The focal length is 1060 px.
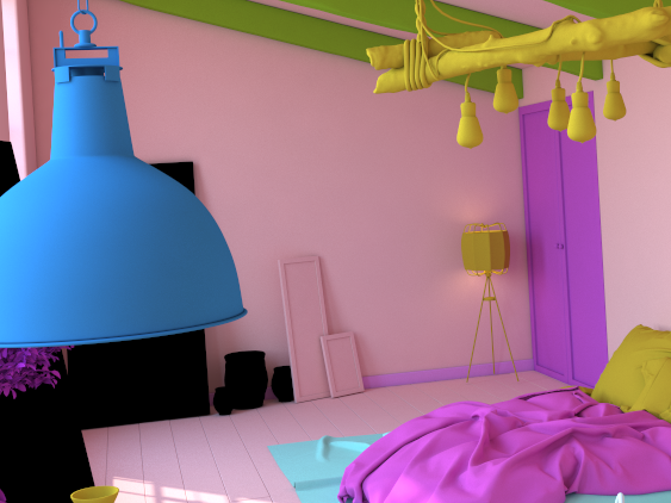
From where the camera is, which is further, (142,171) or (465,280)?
(465,280)

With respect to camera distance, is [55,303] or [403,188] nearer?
[55,303]

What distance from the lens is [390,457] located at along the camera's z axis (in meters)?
6.54

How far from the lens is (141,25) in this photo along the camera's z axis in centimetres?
943

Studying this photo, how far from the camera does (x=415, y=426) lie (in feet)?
22.0

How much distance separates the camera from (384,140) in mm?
9918

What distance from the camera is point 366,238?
9933mm

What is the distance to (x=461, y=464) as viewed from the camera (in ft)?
19.2

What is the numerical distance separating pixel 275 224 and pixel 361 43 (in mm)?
1850

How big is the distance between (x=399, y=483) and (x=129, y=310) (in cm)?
445

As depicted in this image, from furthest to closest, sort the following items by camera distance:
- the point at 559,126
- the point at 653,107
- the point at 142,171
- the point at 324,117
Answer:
1. the point at 324,117
2. the point at 653,107
3. the point at 559,126
4. the point at 142,171

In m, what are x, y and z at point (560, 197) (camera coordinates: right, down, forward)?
(2.01, -0.48, 9.34)

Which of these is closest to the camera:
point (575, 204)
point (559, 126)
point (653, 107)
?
point (559, 126)

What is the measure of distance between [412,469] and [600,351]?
11.0 feet

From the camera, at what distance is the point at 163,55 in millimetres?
9484

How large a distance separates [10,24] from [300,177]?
114 inches

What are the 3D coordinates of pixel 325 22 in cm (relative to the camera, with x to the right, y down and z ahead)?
(-9, -210, 962)

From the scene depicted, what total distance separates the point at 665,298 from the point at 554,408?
1.35m

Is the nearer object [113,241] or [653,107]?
[113,241]

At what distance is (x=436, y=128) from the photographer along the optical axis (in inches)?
394

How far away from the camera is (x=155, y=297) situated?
1.77 meters

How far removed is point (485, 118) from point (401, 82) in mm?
6159

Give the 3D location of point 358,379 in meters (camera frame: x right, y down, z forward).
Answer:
(0.21, 1.17, 9.82)
